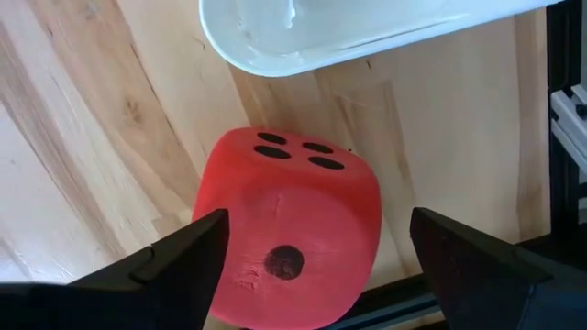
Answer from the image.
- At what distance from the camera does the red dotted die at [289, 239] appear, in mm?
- The red dotted die at [289, 239] sits about 113 millimetres away.
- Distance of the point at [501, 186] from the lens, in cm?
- It's about 20.9 centimetres away.
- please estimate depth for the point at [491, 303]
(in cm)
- That's 6.9 centimetres.
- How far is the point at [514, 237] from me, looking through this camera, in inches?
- I'd estimate 8.9 inches.
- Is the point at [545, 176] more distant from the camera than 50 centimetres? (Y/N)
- N
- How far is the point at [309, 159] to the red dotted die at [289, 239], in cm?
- Best guess: 3.6 centimetres.
